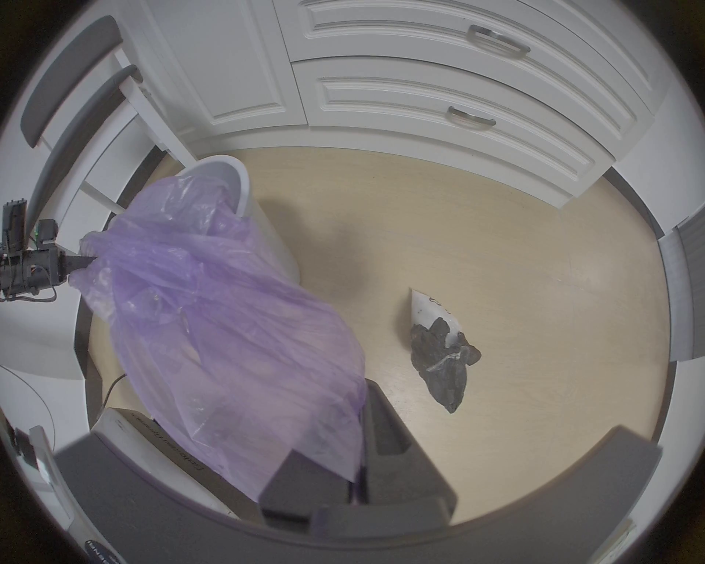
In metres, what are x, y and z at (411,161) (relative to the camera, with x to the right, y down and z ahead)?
(0.164, -0.337, 0.460)

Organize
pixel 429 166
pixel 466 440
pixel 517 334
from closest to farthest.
pixel 466 440 < pixel 517 334 < pixel 429 166

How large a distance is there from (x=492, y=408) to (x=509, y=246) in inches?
14.22

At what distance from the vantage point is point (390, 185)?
1.446 ft

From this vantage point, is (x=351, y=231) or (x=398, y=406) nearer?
(x=398, y=406)

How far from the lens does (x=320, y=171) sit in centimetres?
47.3

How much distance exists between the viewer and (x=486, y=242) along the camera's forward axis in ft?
1.248

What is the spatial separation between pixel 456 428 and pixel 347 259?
0.401 metres

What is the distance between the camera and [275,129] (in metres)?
0.450

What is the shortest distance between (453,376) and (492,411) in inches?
9.70

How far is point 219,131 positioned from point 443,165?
0.728m

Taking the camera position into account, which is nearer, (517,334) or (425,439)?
(425,439)

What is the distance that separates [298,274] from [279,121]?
44.8 cm

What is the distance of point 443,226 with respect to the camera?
0.399m

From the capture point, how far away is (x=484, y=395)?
0.959 feet

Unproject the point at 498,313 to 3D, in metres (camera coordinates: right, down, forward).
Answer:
(0.305, 0.064, 0.336)

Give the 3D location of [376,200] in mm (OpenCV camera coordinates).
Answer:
(56, -196, 431)

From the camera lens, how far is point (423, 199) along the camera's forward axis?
42.2 cm

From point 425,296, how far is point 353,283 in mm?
142

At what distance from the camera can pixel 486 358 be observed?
0.314 m

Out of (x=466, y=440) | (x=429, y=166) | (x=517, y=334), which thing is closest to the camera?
(x=466, y=440)

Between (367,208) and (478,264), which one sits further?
(367,208)

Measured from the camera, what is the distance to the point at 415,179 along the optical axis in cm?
44.1
